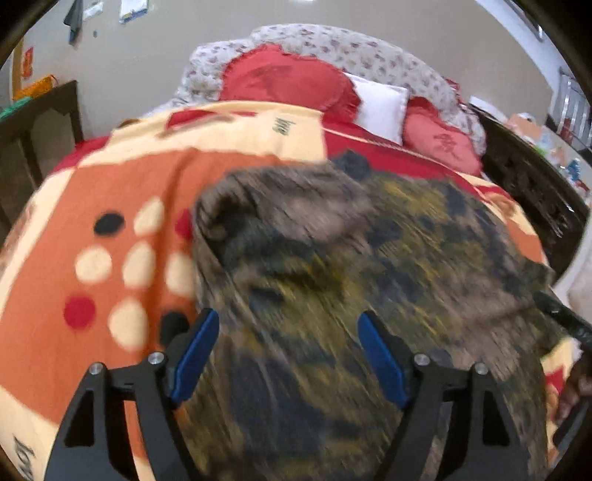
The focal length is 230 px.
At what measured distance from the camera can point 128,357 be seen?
103mm

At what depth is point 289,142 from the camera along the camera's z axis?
23.2cm

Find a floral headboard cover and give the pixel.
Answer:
(369, 47)

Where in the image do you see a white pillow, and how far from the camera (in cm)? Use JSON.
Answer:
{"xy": [381, 103], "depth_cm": 55.3}

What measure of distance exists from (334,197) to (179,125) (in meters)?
0.27

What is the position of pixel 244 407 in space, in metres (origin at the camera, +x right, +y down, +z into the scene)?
(-0.023, 0.083, 0.100)

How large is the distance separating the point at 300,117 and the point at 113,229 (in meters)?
0.31

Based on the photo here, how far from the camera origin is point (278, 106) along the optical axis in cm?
33.4

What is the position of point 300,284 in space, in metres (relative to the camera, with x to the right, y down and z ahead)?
(0.009, 0.020, 0.144)

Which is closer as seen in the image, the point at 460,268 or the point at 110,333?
the point at 110,333

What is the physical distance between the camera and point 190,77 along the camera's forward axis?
22.54 inches

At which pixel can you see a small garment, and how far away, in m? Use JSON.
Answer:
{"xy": [351, 240], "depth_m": 0.166}

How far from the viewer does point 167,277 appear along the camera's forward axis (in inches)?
5.39

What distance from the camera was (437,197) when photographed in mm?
196

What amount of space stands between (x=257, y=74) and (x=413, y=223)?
1.976 ft

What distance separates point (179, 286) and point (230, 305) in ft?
0.13

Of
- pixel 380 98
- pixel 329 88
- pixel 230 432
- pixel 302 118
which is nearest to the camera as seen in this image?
pixel 230 432

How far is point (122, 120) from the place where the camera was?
0.89 metres

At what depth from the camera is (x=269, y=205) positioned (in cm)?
16.1

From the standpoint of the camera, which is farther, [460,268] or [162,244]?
[460,268]
